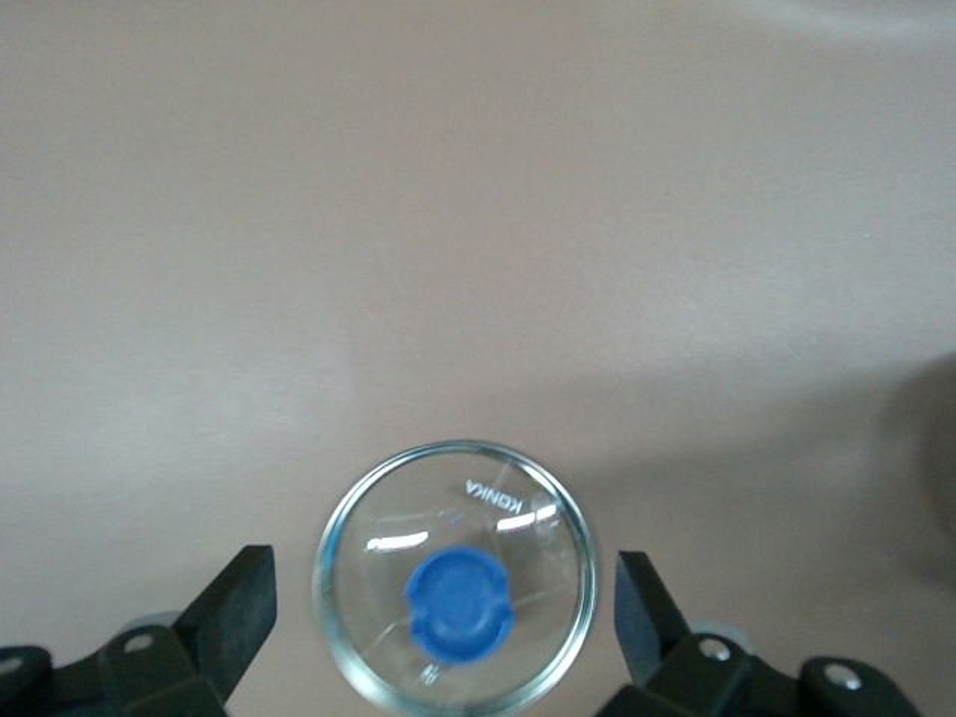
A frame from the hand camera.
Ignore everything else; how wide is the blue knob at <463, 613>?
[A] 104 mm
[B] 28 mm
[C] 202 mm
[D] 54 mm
[D] 54 mm
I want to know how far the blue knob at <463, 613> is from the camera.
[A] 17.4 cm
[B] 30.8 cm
[B] 30.8 cm
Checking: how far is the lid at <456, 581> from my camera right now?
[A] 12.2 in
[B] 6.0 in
[A] 12.2 in
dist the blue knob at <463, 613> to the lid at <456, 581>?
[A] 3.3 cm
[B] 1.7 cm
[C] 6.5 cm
[B] 1.7 cm
